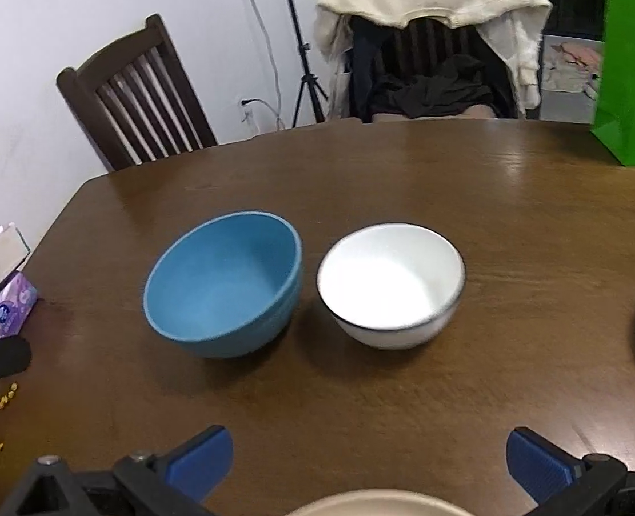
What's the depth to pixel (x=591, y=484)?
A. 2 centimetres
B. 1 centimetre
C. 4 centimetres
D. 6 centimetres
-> D
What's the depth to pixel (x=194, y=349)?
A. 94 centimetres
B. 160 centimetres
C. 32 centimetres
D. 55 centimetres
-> C
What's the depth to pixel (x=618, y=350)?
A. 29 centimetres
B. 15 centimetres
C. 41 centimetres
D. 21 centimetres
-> A
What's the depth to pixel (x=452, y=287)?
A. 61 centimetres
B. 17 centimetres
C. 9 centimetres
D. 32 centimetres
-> D
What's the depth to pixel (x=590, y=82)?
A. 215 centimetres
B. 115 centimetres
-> A
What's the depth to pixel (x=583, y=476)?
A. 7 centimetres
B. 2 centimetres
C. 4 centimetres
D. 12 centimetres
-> A
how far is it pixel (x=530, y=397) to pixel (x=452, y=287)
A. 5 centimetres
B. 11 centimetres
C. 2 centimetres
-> B
